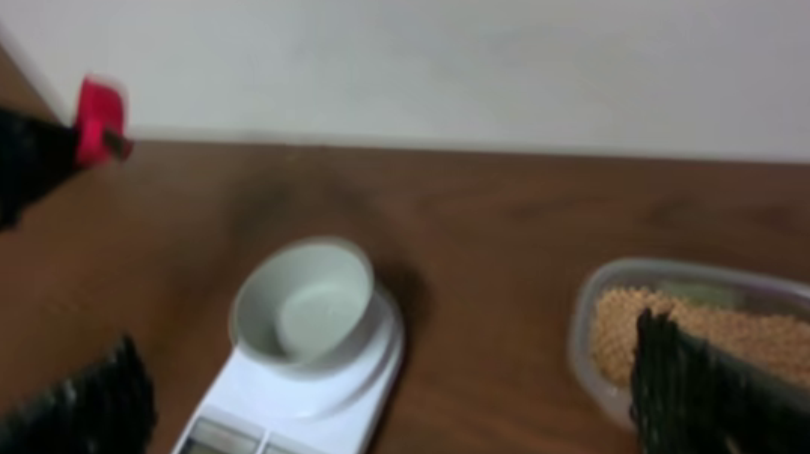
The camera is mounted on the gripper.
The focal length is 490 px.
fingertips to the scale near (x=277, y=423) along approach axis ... 20 centimeters
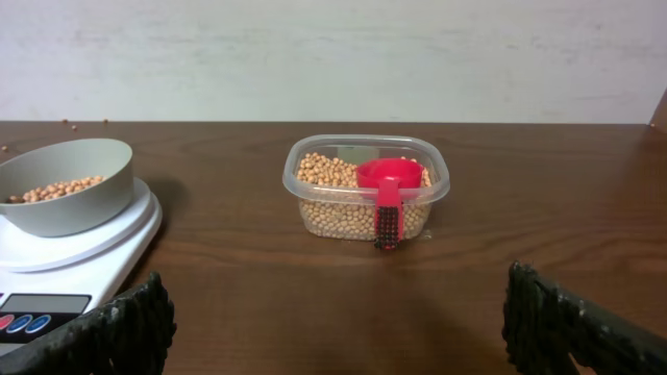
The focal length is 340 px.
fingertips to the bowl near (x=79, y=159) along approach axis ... 26 centimeters
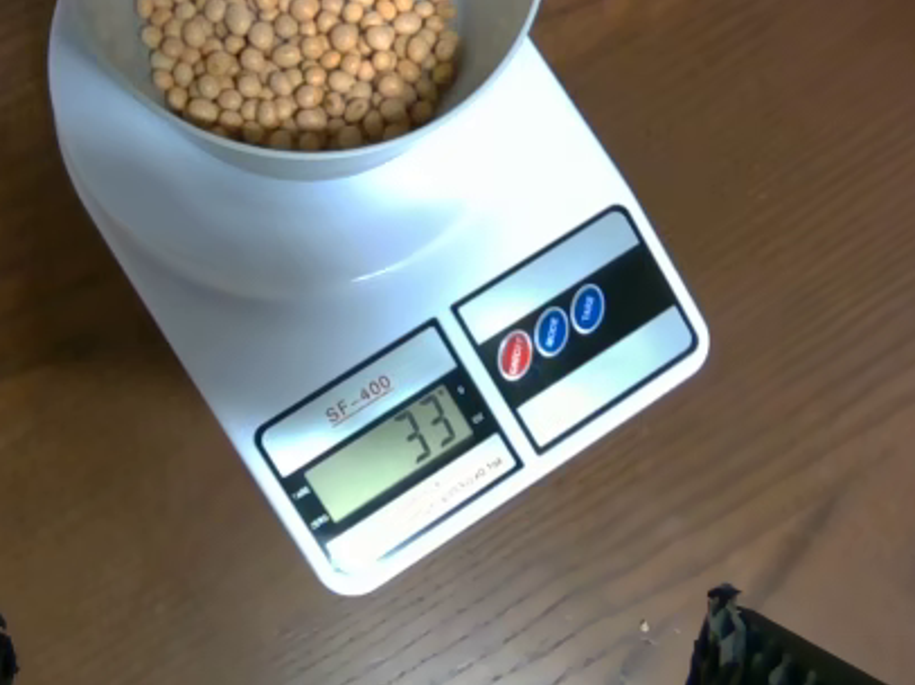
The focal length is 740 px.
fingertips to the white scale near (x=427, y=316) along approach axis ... 14 centimeters
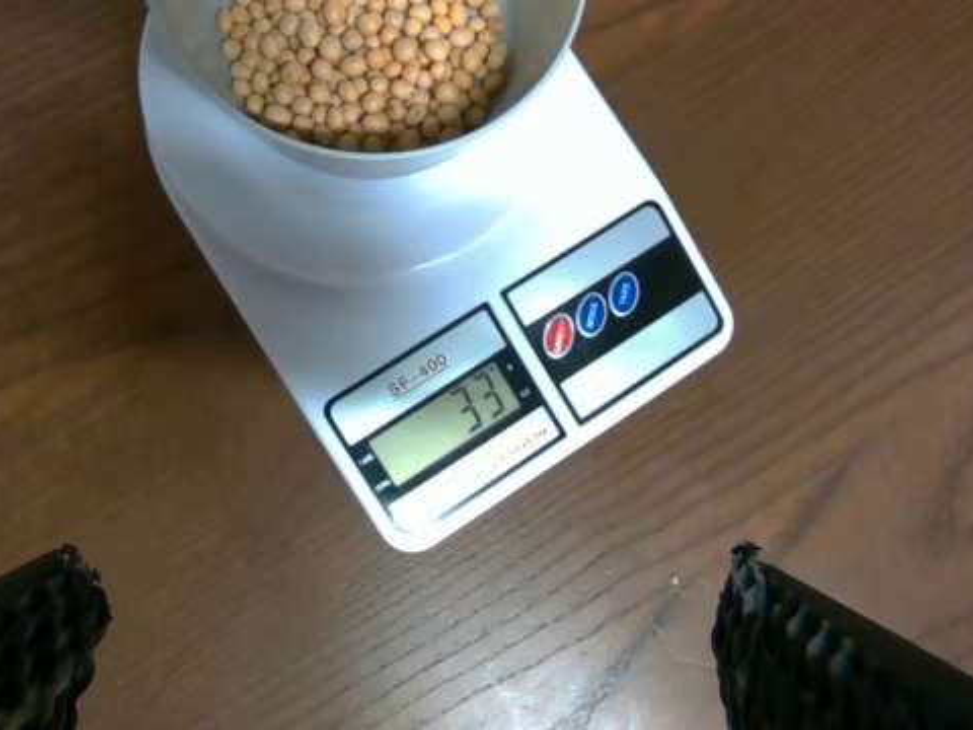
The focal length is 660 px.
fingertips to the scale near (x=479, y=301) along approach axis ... 14 centimeters
